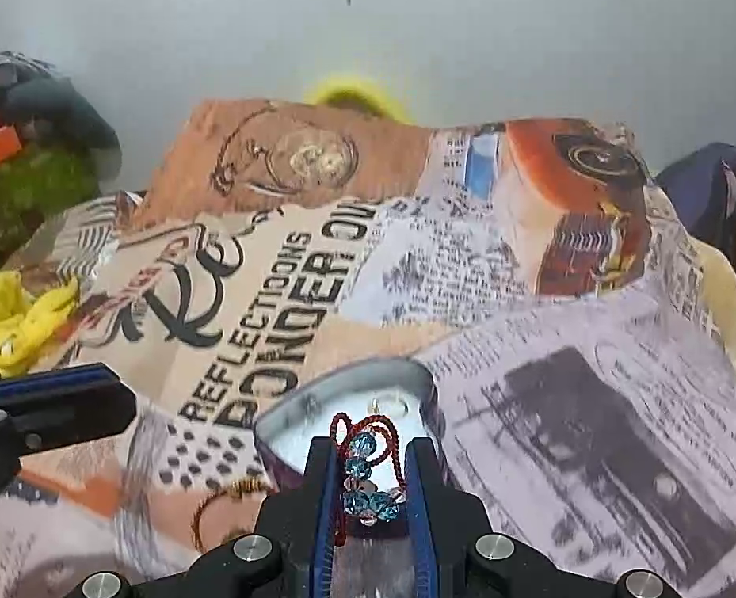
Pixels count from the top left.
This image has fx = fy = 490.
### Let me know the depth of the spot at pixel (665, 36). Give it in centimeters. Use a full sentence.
In this image, the depth of the spot at pixel (665, 36) is roughly 109.9cm.

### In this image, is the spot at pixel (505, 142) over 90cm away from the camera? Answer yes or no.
No.

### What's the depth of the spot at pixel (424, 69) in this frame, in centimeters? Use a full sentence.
The camera sees the spot at pixel (424, 69) at a depth of 132.8cm.

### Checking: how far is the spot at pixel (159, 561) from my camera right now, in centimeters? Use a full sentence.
The spot at pixel (159, 561) lies at roughly 20.3cm from the camera.

